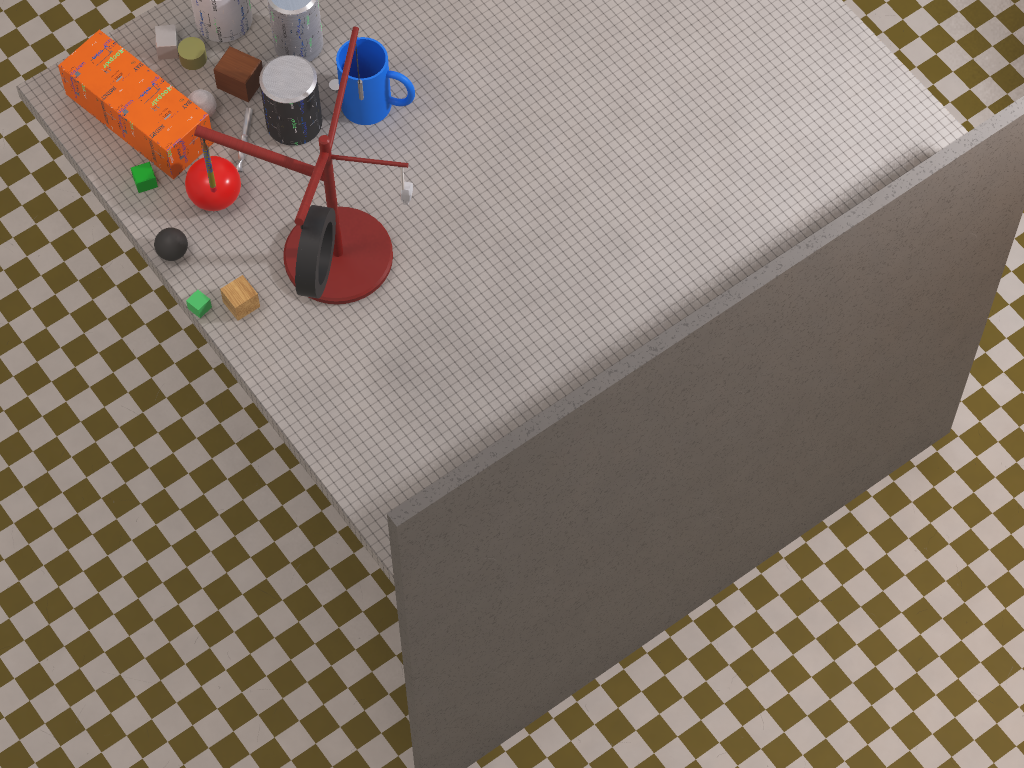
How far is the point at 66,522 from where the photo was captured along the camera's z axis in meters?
3.98

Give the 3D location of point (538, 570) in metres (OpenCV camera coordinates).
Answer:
(0.034, 0.238, 3.342)

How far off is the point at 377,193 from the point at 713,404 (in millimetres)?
522

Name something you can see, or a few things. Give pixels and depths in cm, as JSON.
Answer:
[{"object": "can", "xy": [291, 100], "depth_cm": 333.9}, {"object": "ball", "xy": [171, 244], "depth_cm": 332.2}]

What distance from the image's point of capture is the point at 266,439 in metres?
4.05

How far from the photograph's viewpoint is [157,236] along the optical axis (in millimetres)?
3332

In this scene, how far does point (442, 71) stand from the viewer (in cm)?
348.8

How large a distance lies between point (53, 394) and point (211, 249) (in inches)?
32.06

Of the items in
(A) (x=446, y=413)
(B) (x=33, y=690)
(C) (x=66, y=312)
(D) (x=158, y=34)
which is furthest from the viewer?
(C) (x=66, y=312)

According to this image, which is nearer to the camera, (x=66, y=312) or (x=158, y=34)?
(x=158, y=34)

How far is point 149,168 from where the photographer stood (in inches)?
133.44

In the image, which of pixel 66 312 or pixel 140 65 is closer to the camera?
pixel 140 65

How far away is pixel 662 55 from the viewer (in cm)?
349.9

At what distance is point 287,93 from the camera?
3.34 m

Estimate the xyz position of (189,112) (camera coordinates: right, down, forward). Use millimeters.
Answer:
(-416, -351, 3378)

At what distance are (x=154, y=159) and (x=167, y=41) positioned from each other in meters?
0.18

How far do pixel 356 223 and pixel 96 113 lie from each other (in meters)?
0.39

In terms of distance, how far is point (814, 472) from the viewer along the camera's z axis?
3.77 meters
